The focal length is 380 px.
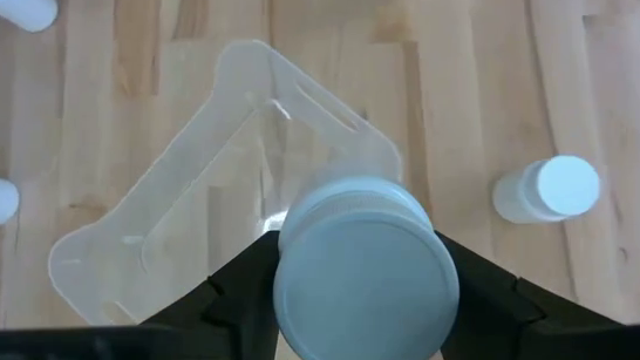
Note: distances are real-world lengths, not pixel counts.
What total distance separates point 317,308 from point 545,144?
0.923 feet

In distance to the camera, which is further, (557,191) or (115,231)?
(115,231)

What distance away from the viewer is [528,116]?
11.81 inches

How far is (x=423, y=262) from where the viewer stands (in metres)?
0.079

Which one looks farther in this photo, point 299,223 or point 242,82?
point 242,82

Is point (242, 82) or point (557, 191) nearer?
point (557, 191)

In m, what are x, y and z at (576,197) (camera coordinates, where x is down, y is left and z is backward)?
(0.010, -0.151, -0.222)

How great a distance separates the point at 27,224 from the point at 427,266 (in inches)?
14.40

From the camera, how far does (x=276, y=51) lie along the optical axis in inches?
12.90

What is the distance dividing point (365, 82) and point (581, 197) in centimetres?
17.6

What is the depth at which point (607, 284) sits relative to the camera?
0.275m

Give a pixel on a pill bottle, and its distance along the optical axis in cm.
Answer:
(363, 280), 8.1 cm

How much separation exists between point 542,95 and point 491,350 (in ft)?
0.954

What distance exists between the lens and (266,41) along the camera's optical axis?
0.330 m

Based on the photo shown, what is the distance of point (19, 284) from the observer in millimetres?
317

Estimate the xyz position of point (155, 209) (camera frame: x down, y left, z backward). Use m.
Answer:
(0.024, 0.136, -0.316)

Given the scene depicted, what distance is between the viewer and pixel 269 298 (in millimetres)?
80

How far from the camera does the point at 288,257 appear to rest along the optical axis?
3.20 inches
